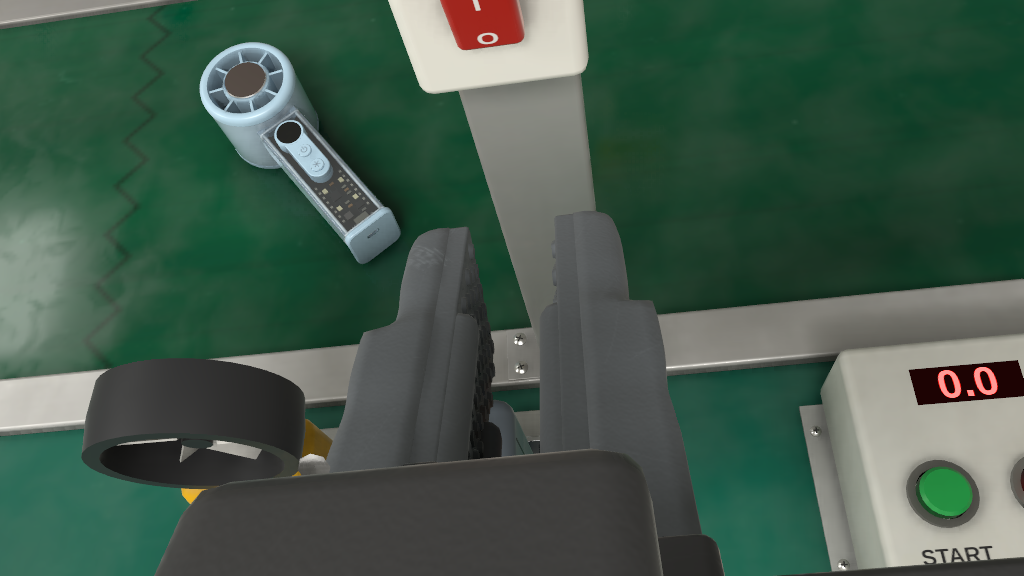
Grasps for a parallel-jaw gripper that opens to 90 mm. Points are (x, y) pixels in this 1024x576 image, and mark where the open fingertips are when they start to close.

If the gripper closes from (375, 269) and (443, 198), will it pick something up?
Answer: No

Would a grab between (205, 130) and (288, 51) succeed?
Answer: No

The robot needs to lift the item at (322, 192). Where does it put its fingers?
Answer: [[273, 184], [336, 130]]

